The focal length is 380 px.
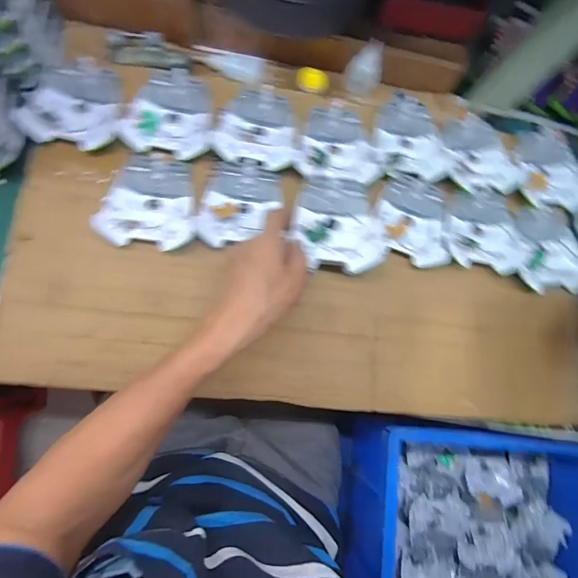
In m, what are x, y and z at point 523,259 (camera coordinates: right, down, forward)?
(0.290, -0.037, 0.469)

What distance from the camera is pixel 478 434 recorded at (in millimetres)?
489

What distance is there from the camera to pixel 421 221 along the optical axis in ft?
1.549

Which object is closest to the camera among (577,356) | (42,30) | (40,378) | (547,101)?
(40,378)

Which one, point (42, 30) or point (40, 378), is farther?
point (42, 30)

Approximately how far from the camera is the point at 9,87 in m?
0.404

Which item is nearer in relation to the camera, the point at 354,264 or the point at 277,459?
the point at 354,264

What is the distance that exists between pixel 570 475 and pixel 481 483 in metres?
0.173

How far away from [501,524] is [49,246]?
2.649ft

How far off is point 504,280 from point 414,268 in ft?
0.400

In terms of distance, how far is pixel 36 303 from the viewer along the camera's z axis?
15.93 inches

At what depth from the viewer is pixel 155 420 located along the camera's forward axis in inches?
12.73

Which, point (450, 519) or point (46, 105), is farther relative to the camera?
point (450, 519)

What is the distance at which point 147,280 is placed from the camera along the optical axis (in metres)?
0.423

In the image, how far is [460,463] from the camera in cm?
66.0

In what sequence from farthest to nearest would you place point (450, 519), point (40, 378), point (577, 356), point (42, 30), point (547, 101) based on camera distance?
point (450, 519)
point (547, 101)
point (577, 356)
point (42, 30)
point (40, 378)

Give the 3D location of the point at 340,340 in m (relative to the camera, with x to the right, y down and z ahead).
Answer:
(0.059, 0.059, 0.436)

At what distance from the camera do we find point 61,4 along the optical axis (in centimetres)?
46.8

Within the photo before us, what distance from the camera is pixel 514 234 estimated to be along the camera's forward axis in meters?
0.480

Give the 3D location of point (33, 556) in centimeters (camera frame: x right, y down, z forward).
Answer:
(-17.3, 18.1, 26.2)

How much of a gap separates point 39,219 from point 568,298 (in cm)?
63.5

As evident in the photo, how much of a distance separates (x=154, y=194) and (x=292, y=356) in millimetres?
245

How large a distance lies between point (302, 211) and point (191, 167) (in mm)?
144
